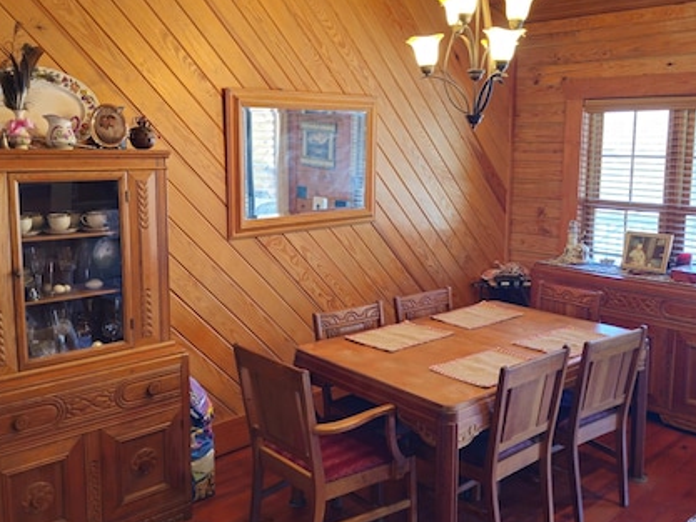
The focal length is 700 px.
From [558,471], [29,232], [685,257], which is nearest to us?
[29,232]

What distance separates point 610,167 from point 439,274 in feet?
4.57

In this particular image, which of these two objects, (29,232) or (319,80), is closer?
(29,232)

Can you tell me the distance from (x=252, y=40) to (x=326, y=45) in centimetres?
51

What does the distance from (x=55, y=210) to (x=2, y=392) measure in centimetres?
70

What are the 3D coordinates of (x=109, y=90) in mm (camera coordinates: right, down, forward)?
(-1078, -772, 3220)

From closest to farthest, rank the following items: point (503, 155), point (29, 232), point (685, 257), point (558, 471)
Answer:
point (29, 232), point (558, 471), point (685, 257), point (503, 155)

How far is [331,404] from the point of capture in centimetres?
336

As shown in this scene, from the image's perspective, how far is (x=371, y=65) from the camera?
168 inches

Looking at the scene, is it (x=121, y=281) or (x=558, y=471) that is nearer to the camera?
(x=121, y=281)

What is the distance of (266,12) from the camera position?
372cm

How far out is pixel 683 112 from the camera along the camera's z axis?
14.2ft

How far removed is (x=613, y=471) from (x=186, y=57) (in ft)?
9.81

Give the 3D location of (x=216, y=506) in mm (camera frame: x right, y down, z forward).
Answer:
(-607, 1133, 3306)

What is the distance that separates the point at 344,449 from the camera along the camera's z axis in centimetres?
279

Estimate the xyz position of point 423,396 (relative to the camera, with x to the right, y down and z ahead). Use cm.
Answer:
(28, 50, 261)

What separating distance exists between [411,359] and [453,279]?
2.06 metres

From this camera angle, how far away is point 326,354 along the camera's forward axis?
309 centimetres

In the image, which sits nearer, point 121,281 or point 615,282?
point 121,281

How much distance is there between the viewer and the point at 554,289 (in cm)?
401

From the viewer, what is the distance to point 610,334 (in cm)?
342

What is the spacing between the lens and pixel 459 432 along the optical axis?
2546 mm

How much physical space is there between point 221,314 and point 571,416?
1833mm
